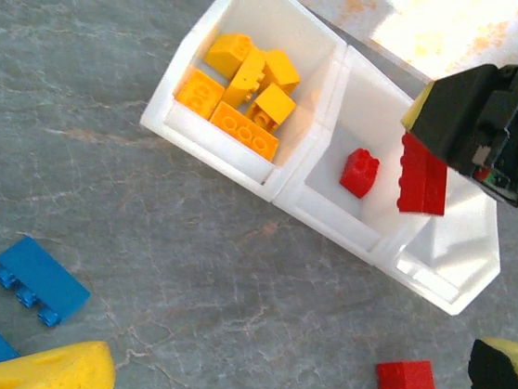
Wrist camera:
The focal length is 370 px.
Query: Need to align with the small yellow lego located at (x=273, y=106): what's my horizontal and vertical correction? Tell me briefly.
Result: I'd say 0.6 inches to the left and 0.9 inches up.
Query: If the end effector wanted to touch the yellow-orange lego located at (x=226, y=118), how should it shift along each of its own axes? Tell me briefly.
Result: Roughly 2.2 inches to the left, 0.6 inches up and 10.0 inches forward.
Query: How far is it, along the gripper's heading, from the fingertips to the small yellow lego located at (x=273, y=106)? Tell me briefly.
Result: 11.2 inches from the fingertips.
